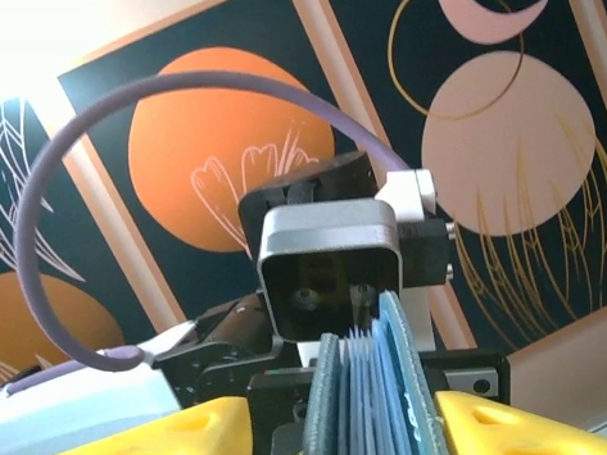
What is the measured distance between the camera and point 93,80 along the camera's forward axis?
634mm

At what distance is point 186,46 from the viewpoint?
63.9 cm

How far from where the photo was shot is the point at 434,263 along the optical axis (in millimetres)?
155

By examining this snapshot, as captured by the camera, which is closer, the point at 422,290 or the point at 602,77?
the point at 422,290

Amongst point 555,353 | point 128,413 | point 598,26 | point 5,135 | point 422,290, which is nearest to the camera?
point 422,290

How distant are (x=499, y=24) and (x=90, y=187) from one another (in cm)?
57.9

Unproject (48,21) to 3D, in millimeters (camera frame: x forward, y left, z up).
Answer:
(623, 306, 248)

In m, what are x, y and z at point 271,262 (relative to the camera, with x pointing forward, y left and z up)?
(0.153, 0.009, -0.010)

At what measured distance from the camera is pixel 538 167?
2.299 ft

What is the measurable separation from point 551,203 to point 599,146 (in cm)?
10.6

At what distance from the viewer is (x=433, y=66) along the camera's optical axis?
671 millimetres

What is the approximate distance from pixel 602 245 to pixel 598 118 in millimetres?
184

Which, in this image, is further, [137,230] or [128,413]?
[137,230]

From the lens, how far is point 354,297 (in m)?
0.160

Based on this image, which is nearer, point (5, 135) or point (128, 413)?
point (128, 413)

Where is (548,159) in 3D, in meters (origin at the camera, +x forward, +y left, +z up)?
(0.700, -0.348, 0.096)

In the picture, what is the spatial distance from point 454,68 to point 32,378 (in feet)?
1.957

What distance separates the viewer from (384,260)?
148mm

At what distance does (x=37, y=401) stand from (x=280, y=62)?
0.479 metres

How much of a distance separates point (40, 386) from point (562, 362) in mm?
695

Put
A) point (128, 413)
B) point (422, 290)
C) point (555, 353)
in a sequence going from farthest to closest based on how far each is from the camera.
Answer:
point (555, 353), point (128, 413), point (422, 290)

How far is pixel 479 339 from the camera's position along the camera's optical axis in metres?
0.724

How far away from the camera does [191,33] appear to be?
25.11 inches
